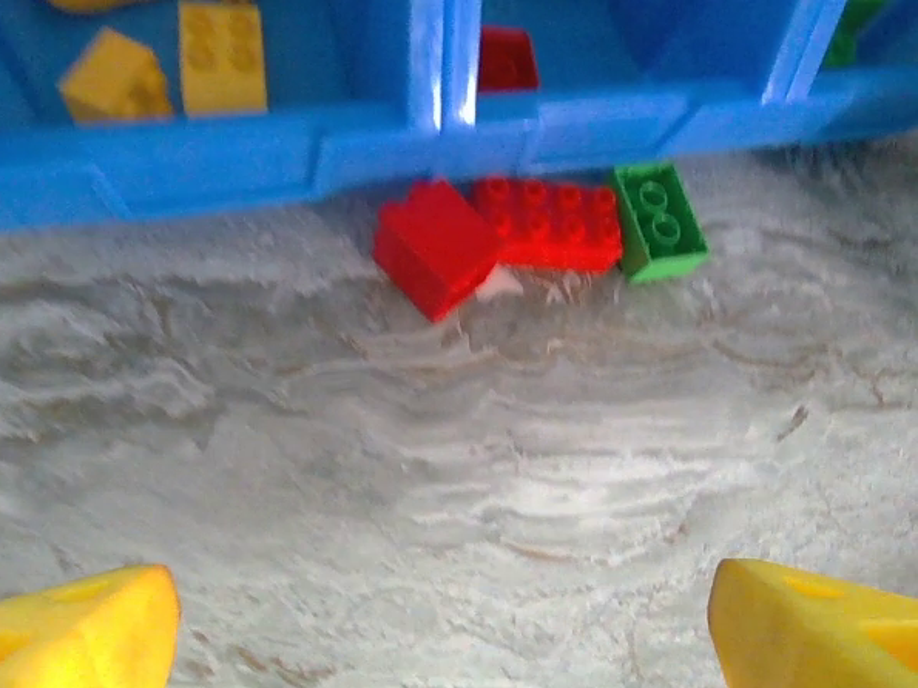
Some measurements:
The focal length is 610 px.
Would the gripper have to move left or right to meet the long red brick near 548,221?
Right.
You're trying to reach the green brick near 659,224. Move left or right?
Right.
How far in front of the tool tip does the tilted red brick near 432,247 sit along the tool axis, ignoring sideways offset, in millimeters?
Roughly 154 millimeters.
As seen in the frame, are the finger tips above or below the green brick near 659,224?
Below.
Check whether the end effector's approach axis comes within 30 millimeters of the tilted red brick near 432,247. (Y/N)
Y.
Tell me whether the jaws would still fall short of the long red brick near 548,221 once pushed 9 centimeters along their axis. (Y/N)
Y.
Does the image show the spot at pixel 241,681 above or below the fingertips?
Below.
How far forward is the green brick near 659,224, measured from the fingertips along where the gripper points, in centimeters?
Roughly 19.8 centimeters.
